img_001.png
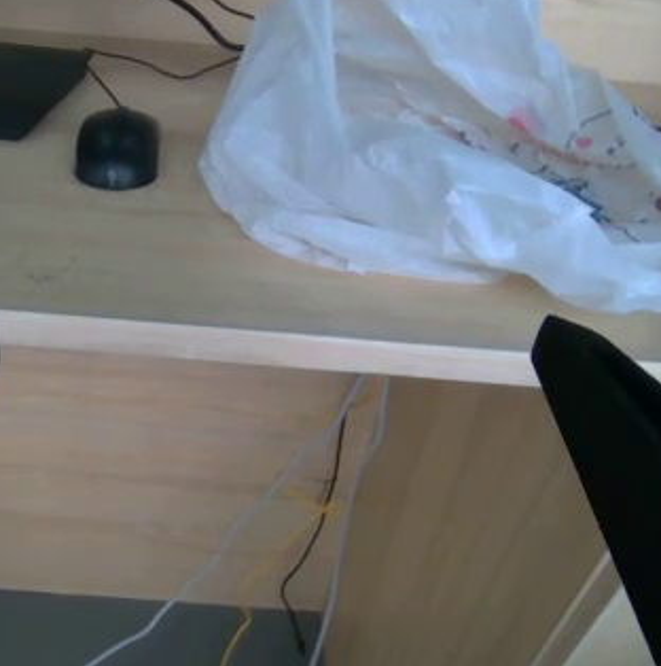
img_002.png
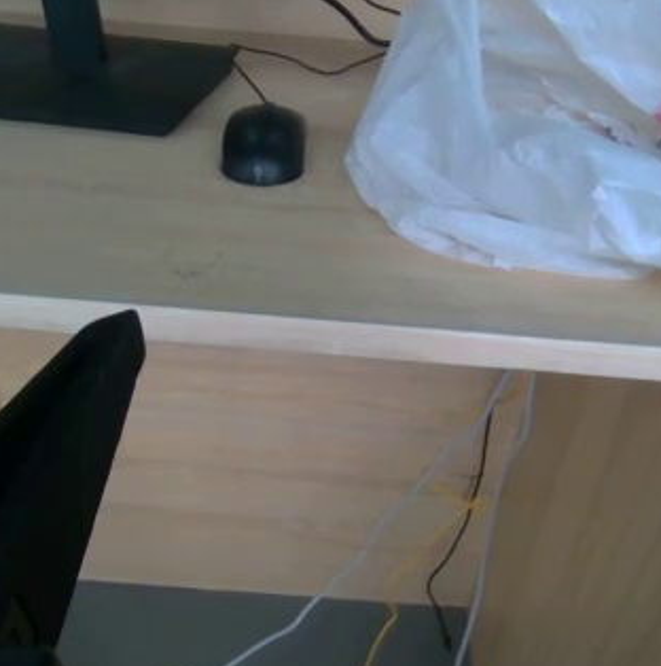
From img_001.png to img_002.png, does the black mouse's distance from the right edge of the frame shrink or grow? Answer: Shrink
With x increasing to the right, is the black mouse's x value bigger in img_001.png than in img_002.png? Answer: No
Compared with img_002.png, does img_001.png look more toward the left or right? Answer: Right
